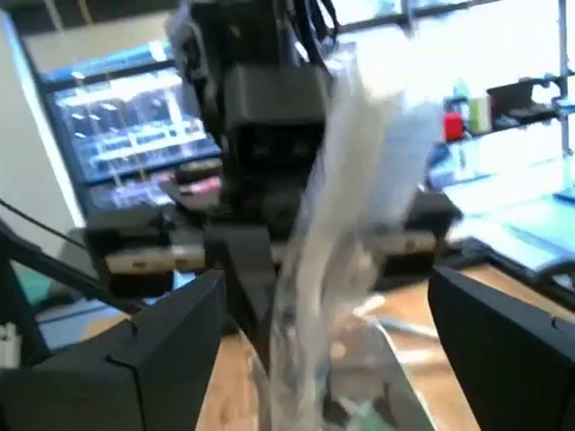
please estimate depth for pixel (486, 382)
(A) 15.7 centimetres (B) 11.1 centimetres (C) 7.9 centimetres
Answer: C
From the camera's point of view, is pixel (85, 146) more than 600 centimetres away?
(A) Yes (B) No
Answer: B
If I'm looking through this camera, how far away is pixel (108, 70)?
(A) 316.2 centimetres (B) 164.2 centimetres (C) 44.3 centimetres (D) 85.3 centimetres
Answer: A
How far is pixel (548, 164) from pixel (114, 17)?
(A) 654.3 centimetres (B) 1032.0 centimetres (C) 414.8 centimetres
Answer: C
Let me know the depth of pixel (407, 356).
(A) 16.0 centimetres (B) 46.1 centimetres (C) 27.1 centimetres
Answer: B
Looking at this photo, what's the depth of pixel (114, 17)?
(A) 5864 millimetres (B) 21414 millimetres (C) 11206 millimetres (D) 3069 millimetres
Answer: D
